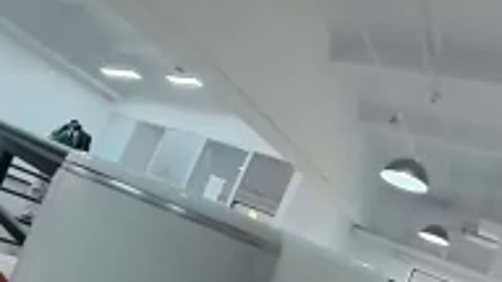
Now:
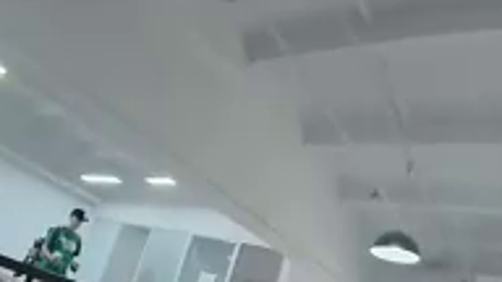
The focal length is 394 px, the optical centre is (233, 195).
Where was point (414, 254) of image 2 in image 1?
[422, 183]
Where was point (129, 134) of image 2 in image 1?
[155, 25]
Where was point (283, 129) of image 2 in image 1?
[312, 41]
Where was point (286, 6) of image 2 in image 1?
out of view
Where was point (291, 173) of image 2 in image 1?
[313, 87]
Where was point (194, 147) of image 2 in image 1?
[219, 46]
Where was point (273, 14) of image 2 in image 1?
out of view
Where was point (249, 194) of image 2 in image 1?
[269, 101]
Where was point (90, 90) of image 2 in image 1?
out of view
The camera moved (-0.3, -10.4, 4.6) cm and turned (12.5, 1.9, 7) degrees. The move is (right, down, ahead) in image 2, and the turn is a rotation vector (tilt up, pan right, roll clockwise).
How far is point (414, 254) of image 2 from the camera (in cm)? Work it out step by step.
Same point in image 1: (422, 183)
Lens distortion: too large to triangulate
Depth ~ 348.9 cm
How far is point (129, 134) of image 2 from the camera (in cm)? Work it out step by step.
Same point in image 1: (155, 25)
Lens distortion: too large to triangulate
Depth ~ 306.6 cm
